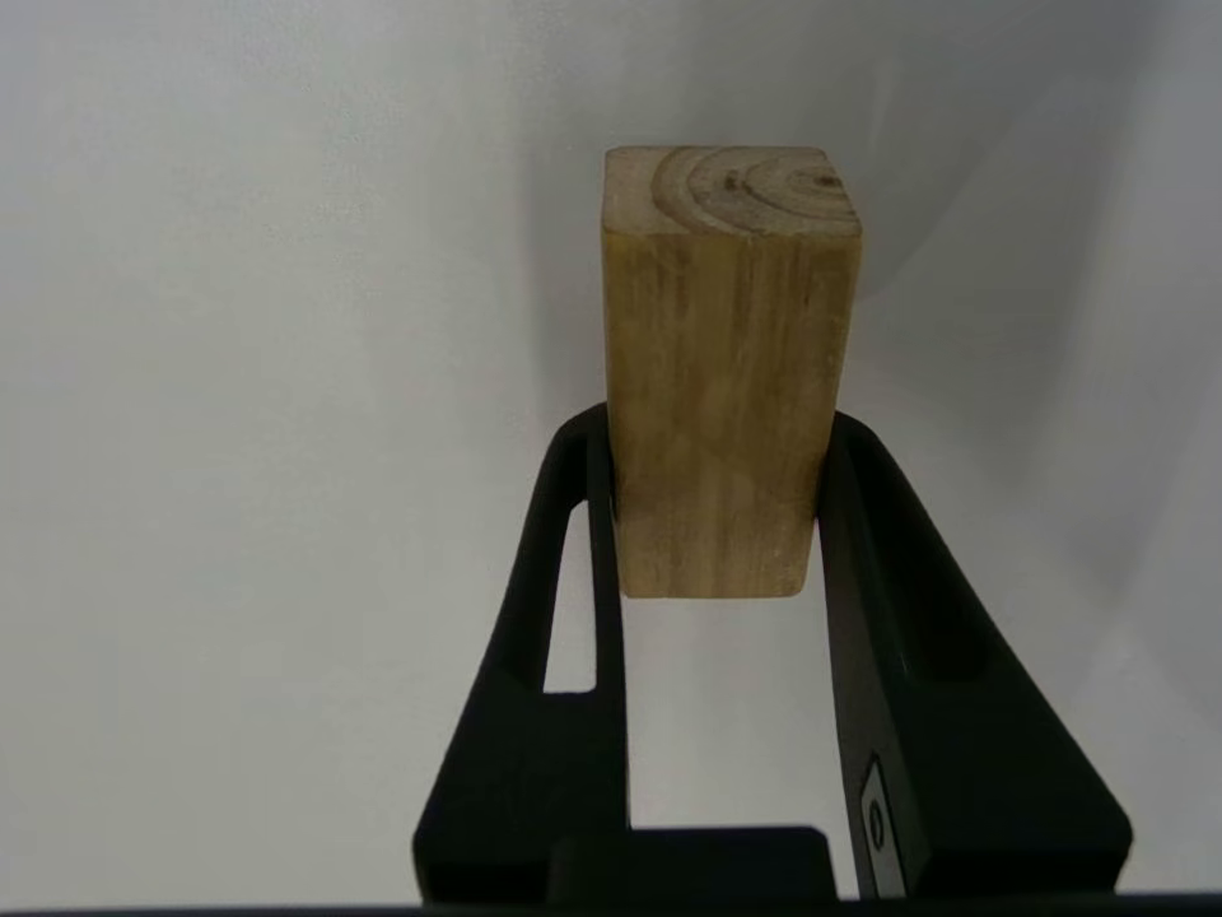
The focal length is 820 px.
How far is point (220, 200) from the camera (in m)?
0.128
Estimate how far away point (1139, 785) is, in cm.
19.1
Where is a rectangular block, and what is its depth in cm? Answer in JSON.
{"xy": [730, 220], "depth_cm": 9.3}
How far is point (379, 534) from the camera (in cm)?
16.5
